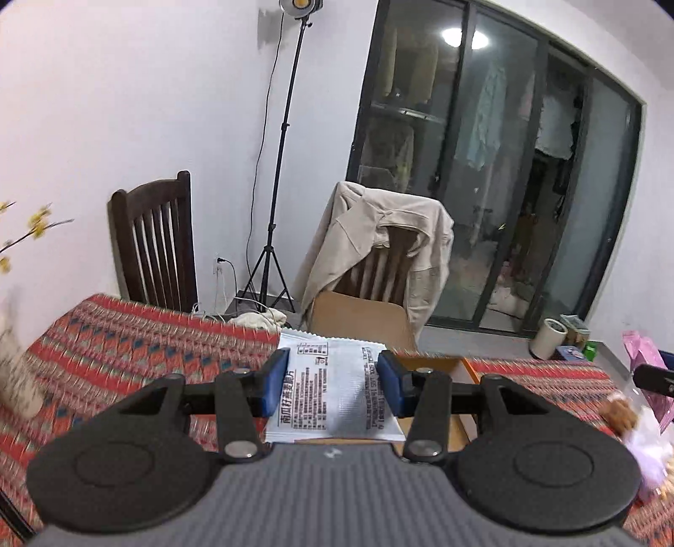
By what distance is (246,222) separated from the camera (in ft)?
5.41

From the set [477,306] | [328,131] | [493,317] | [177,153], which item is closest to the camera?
[177,153]

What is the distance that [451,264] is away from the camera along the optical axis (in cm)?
207.8

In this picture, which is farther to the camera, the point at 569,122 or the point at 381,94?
the point at 569,122

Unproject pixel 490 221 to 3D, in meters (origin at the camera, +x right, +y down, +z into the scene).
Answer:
(1.064, -0.406, 1.940)

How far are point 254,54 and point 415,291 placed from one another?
1.35 metres

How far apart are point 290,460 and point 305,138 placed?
1.74 m

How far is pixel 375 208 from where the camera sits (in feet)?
3.84

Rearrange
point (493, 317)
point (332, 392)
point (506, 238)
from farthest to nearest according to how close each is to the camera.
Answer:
point (493, 317)
point (506, 238)
point (332, 392)

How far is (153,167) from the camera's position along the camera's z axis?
76.3cm

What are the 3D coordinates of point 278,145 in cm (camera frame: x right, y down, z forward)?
(-30.1, -72.0, 155.2)

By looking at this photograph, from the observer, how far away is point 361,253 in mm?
1212

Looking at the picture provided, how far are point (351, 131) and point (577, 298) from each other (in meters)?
2.30

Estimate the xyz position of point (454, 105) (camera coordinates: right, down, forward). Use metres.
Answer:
(0.737, -1.080, 1.624)

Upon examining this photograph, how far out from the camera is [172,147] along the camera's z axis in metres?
0.83

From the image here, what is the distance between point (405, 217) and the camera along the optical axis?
1.17 meters

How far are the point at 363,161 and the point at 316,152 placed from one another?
346mm

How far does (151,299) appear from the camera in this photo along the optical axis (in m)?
0.83

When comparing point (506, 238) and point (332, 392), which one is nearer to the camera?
point (332, 392)

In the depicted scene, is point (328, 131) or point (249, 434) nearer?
point (249, 434)

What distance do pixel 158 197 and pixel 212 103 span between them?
0.47 m

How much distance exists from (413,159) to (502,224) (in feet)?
2.53

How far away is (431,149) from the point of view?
1789 millimetres
